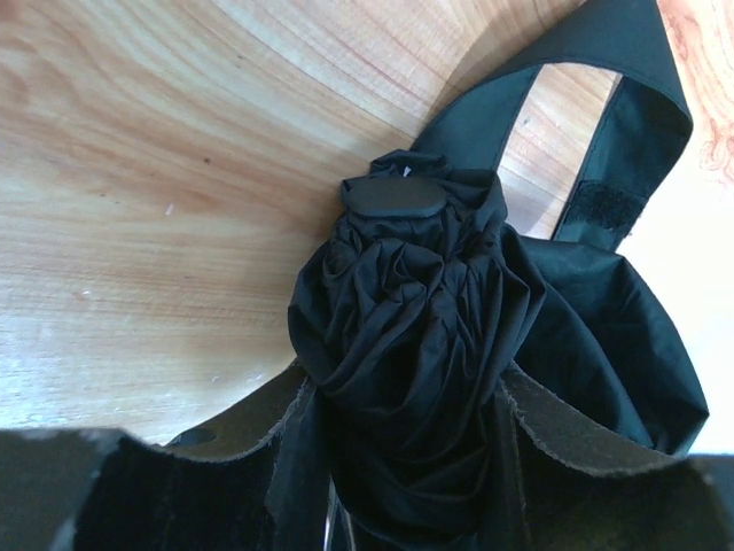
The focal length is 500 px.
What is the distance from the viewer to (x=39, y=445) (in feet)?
0.118

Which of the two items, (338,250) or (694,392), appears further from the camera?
(694,392)

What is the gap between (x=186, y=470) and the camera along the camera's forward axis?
3.4cm

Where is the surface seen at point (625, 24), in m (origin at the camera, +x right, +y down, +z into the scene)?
(0.072, -0.070, 0.132)

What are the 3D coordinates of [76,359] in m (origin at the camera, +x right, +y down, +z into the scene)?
(-0.062, 0.018, 0.110)

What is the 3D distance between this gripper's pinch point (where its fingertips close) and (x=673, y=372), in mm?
96

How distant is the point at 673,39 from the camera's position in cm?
16.0

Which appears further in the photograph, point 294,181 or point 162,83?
point 294,181

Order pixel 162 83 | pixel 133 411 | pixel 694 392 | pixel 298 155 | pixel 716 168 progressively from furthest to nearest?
1. pixel 716 168
2. pixel 694 392
3. pixel 133 411
4. pixel 298 155
5. pixel 162 83

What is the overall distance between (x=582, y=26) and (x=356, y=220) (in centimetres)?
8.0

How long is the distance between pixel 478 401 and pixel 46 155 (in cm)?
8.4

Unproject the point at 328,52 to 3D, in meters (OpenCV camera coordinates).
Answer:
(-0.007, -0.043, 0.097)

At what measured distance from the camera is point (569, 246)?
0.176m

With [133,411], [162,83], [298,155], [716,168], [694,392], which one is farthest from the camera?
[716,168]

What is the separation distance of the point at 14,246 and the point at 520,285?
3.88 inches

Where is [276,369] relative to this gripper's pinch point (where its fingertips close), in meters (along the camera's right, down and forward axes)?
(-0.038, 0.009, 0.003)

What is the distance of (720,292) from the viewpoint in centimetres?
45.5

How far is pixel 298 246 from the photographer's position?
4.93 inches

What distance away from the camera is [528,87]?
131mm

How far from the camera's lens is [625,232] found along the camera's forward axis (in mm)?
197

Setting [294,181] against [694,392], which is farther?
[694,392]

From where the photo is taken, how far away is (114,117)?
8.5cm

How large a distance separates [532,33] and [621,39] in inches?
1.16

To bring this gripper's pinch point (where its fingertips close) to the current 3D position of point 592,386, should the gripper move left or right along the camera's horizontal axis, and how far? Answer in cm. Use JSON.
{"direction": "right", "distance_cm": 6.0}

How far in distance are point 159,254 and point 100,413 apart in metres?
0.047

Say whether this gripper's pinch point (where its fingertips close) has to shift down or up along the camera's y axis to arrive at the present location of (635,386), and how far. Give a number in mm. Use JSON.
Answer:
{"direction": "down", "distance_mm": 20}

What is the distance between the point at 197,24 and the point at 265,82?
0.050ft
